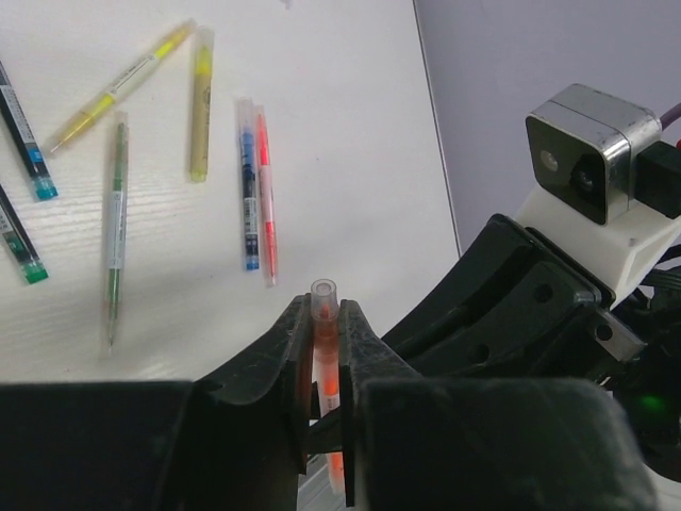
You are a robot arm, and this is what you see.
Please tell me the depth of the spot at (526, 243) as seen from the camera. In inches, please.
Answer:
6.6 inches
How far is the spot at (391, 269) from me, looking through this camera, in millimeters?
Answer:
498 millimeters
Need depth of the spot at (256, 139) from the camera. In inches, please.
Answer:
13.7 inches
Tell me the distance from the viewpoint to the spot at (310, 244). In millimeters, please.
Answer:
392 millimeters
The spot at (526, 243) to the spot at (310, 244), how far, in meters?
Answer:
0.248 meters
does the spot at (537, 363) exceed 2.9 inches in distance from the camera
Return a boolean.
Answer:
true
